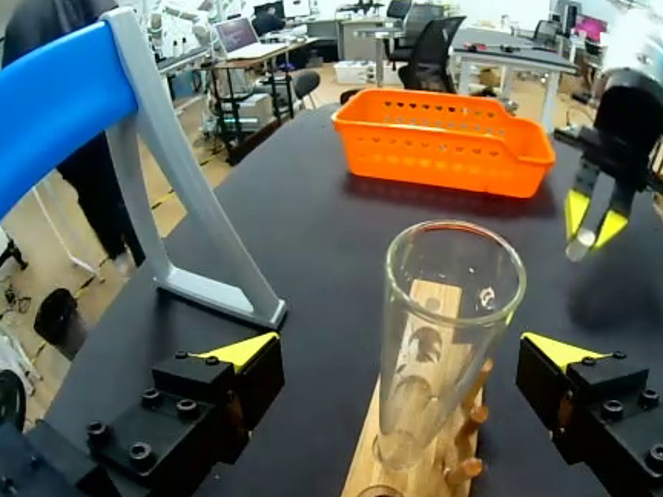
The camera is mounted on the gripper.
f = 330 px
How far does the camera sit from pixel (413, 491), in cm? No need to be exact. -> 16 centimetres.
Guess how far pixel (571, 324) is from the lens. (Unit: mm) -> Estimated at 234 millimetres.
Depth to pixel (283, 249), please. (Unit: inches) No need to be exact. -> About 14 inches.
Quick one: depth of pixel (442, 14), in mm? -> Looks like 2429 millimetres.
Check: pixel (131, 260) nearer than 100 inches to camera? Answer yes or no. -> yes
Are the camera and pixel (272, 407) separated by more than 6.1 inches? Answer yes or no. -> yes
